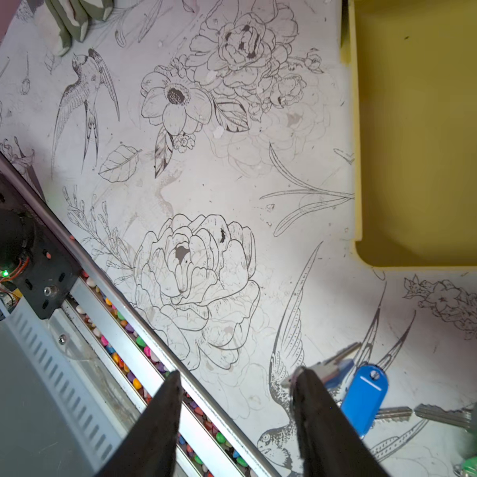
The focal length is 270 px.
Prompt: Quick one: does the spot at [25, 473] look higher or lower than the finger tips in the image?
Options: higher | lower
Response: lower

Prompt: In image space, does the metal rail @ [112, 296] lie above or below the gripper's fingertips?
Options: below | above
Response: above

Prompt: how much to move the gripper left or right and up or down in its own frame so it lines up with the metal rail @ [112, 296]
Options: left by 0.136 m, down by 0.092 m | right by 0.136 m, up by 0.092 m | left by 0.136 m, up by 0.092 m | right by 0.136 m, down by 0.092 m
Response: left by 0.136 m, down by 0.092 m

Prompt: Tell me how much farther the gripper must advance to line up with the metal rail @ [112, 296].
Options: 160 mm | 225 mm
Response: 160 mm

